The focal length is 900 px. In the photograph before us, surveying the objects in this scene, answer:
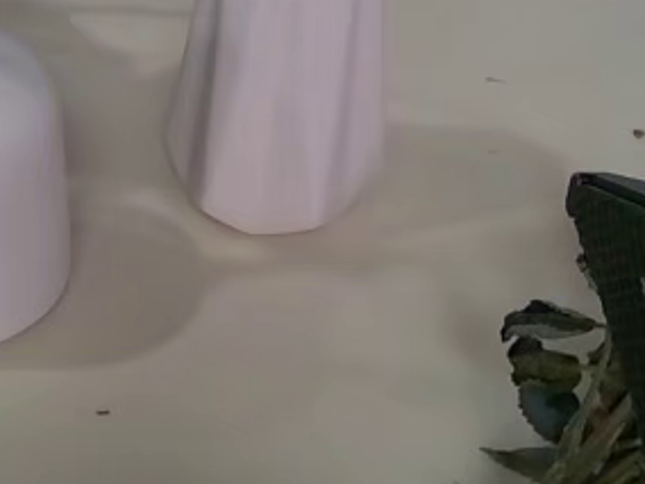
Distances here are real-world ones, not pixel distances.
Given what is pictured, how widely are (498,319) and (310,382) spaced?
7.1 centimetres

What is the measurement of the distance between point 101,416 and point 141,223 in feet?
0.262

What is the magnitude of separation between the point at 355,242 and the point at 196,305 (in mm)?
66

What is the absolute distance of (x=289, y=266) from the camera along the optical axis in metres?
0.320

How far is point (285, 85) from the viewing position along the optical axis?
0.937ft

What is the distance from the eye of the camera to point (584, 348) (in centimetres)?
26.3

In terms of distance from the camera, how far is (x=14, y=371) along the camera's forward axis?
0.274 metres

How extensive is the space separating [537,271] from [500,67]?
127 millimetres

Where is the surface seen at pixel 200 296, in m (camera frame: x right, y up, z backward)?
(-0.041, -0.018, -0.305)

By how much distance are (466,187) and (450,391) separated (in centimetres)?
9.8

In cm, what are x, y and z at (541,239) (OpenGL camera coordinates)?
(8.0, 0.2, -34.7)

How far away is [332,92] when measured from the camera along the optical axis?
291 mm

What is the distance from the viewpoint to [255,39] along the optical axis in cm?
27.6

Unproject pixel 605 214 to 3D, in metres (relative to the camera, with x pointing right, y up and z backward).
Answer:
(0.030, 0.003, -0.100)

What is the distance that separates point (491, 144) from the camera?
0.382 metres

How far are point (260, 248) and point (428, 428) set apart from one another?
0.280 feet

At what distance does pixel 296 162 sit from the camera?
0.305m

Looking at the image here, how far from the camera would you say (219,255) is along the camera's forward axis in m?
0.318

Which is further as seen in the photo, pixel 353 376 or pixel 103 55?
pixel 103 55

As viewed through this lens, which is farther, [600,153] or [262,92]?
[600,153]

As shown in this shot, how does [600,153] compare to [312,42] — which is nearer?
[312,42]
